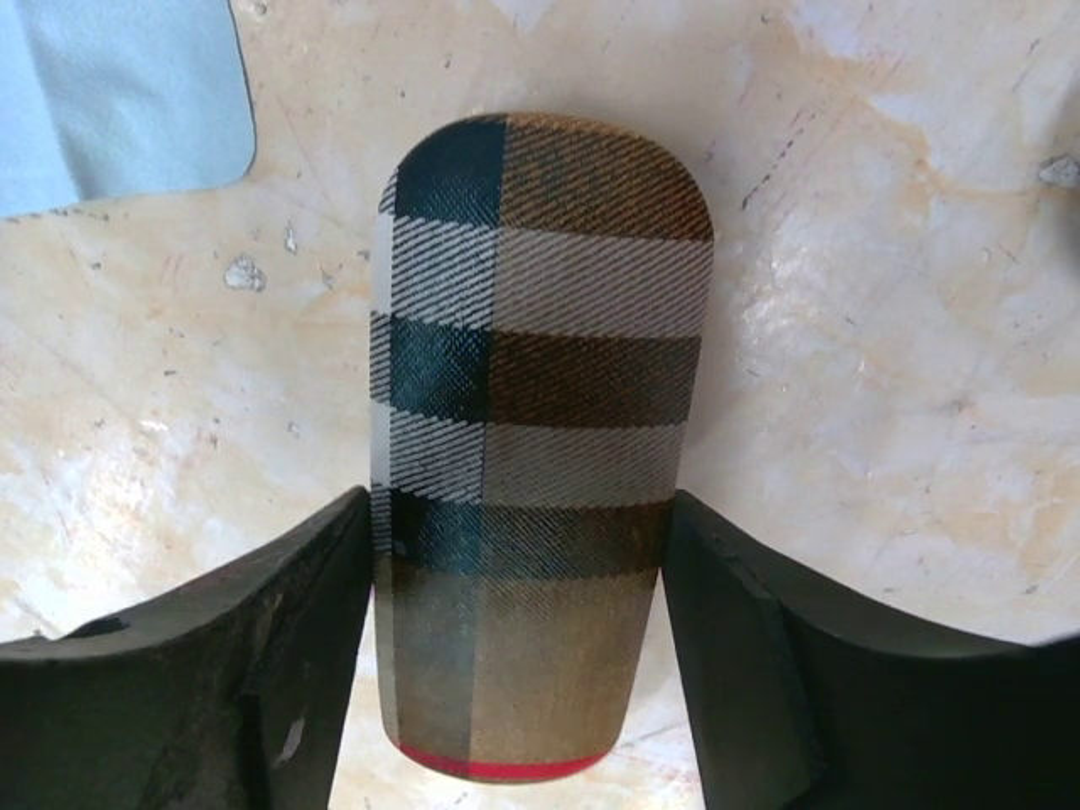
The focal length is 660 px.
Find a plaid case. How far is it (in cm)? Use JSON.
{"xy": [532, 422], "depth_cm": 11.7}
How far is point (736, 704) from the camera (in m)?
0.09
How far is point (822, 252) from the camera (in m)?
0.14
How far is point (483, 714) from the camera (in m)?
0.14
